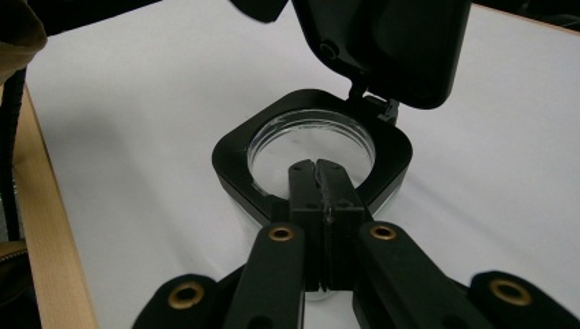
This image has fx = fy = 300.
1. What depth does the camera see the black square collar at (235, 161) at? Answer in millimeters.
130 millimeters.
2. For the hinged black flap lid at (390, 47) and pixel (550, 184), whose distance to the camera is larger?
Pixel (550, 184).
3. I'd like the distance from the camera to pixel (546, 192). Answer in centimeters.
20.2 centimeters.
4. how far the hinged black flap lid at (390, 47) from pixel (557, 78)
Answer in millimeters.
264 millimeters.
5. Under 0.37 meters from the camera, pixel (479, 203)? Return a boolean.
True
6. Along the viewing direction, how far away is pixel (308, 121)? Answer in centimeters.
15.4 centimeters.
